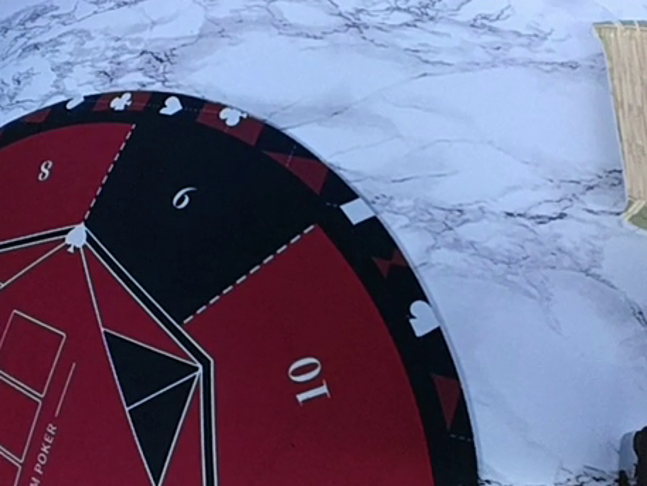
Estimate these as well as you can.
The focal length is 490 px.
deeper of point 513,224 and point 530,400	point 513,224
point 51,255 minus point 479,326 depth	2 inches
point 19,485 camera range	8 inches
